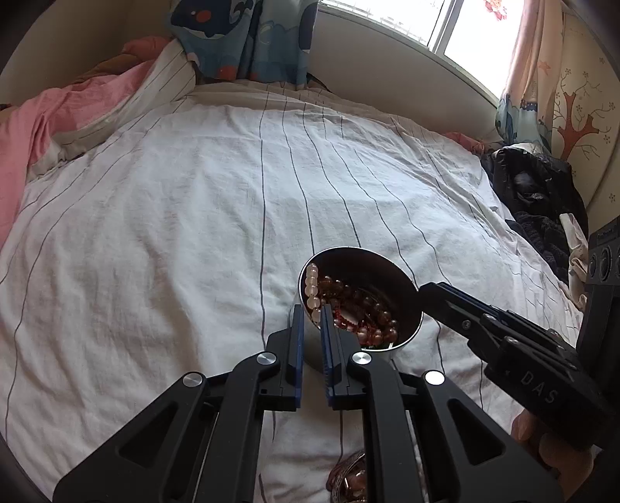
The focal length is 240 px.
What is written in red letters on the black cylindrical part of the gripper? The letters aren't red; they're pale and read DAS.
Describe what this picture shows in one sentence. A black two-fingered gripper is held over a bed with a pale striped sheet, where a round container holds strings of beads, with curtains and a bright window behind.
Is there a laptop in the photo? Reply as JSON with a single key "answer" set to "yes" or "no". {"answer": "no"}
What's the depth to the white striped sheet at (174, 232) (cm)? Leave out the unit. 18.0
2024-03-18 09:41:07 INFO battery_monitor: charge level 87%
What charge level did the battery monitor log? 87%
